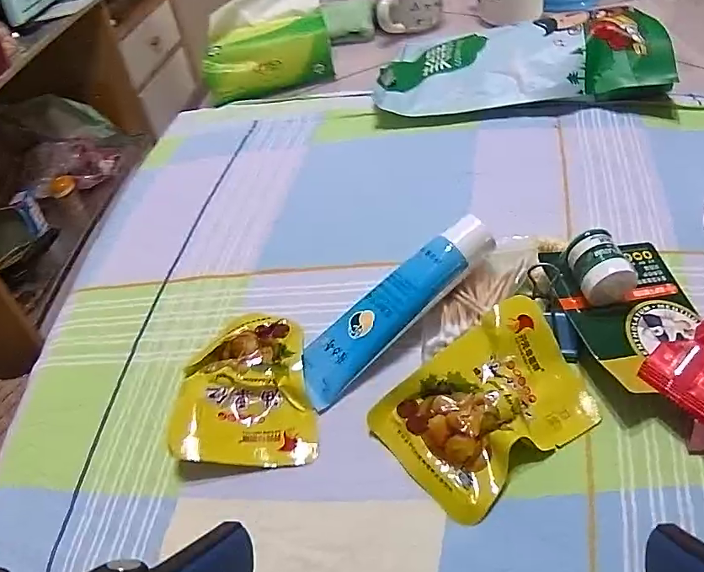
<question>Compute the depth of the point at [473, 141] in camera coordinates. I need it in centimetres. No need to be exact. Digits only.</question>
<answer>51</answer>
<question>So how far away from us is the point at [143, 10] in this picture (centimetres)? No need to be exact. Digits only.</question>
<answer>134</answer>
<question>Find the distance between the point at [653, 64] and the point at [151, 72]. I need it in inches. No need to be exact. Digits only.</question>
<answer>46</answer>
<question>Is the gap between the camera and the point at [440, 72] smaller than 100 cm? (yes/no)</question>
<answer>Yes</answer>
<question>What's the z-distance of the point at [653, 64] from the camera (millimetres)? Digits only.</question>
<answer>485</answer>
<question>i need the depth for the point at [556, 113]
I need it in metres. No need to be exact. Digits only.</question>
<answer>0.53</answer>
